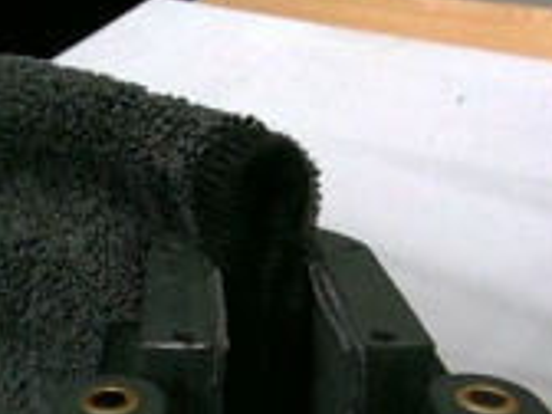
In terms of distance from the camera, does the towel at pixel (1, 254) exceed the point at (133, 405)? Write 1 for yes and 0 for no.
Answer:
1
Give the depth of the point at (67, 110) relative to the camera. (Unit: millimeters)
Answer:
~114 mm
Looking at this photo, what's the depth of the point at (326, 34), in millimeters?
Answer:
~512 mm
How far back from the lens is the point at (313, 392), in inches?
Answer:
~3.5 in
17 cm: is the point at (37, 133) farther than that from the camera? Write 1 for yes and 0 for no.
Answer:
0
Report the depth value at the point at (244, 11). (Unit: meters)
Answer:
~0.630 m
